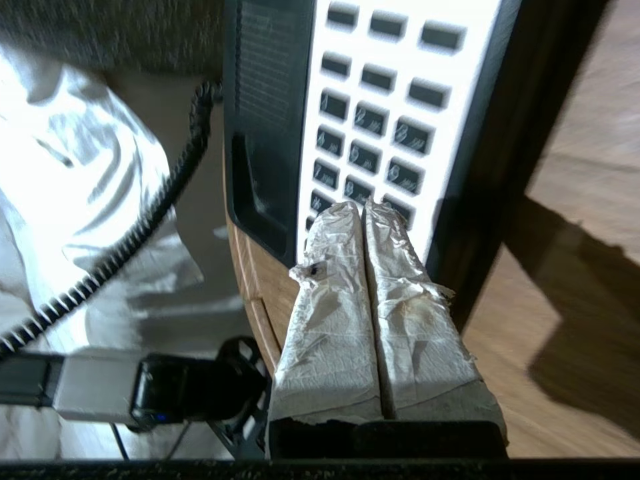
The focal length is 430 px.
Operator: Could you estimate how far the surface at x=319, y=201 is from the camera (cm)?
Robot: ~19.0 cm.
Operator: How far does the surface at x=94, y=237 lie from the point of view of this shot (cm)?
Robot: ~56.7 cm.
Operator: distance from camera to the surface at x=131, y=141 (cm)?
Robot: ~51.1 cm.
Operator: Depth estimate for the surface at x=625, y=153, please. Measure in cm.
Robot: ~13.9 cm.
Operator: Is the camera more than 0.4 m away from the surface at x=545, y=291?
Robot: No.
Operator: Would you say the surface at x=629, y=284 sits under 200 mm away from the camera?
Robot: Yes.
